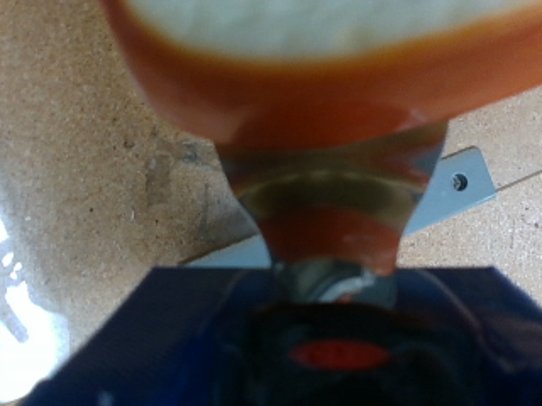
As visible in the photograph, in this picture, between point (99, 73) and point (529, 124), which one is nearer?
point (99, 73)

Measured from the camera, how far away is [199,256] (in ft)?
0.788

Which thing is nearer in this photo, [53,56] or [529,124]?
[53,56]

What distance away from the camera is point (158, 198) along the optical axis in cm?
24.3

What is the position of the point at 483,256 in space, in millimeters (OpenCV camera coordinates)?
(110, 29, 282)

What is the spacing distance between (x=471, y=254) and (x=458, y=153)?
0.090 metres

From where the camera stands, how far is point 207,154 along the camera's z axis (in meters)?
0.247

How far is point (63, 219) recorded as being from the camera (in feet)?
0.769

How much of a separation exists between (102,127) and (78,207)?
0.124 feet

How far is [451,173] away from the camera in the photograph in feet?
0.689

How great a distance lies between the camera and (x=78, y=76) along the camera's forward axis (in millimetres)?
233

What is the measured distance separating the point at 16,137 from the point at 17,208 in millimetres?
31

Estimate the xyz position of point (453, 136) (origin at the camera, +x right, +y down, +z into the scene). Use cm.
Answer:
(9.2, -3.5, 27.5)

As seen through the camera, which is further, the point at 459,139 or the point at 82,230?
the point at 459,139

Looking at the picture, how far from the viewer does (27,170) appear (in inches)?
9.08

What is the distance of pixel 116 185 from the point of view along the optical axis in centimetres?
23.9

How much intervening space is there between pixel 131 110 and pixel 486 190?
0.159 m

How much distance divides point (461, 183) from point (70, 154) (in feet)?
0.557

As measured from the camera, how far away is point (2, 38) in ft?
0.741

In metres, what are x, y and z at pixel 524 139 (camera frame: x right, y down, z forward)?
(0.133, -0.034, 0.284)

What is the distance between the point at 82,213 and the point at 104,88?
58mm
